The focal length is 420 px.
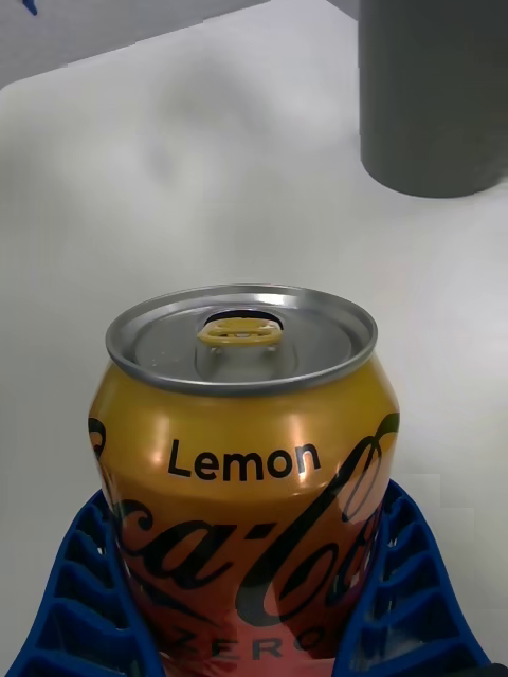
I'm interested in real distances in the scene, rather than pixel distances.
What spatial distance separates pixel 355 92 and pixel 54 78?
551 mm

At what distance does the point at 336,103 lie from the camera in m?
0.54

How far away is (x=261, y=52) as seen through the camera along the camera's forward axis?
674mm

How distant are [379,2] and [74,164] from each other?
417mm

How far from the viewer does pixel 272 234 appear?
0.42 metres

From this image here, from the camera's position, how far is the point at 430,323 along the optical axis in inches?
13.08

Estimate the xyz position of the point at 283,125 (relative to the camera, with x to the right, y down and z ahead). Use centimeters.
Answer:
(4.3, -28.0, 53.5)

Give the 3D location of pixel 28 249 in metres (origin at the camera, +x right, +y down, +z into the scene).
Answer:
(-0.252, -0.105, 0.468)

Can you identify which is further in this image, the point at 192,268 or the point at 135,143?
the point at 135,143

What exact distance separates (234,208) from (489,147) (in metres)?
0.25

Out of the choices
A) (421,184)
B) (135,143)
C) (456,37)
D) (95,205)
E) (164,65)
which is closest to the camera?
(456,37)

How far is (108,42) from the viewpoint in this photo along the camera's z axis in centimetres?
78.5

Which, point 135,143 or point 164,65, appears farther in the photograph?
point 164,65

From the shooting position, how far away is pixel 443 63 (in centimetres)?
31.0

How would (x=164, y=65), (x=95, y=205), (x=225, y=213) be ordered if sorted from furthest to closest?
(x=164, y=65)
(x=95, y=205)
(x=225, y=213)

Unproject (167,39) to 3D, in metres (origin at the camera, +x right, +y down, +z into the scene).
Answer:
(-0.154, -0.568, 0.771)

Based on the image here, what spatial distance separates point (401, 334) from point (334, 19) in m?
0.65

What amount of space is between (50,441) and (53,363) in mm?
77

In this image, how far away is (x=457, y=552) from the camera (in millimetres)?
240

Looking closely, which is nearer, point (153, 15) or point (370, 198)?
point (370, 198)

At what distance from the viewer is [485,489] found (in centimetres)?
25.7

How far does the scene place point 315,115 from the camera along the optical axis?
535mm

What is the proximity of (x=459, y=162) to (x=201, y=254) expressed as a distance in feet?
0.84
